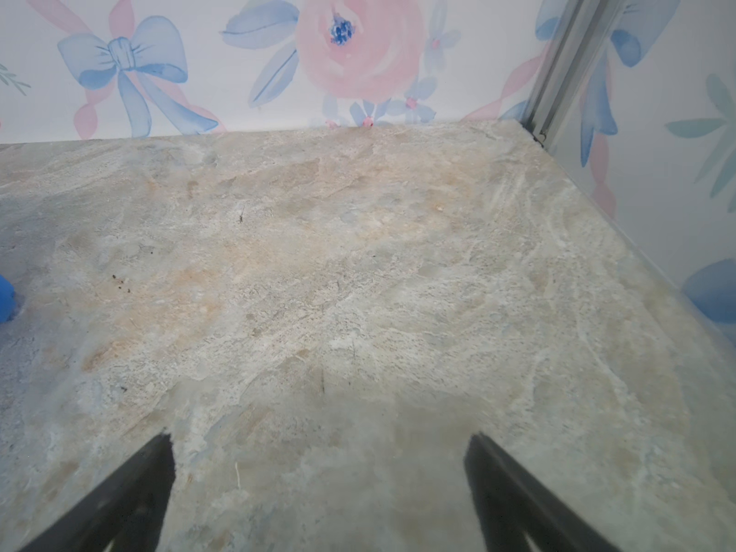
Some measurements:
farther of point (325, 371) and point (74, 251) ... point (74, 251)
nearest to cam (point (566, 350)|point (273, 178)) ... point (566, 350)
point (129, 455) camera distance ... 14.6 cm
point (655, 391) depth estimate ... 19.8 cm
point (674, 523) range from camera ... 15.9 cm
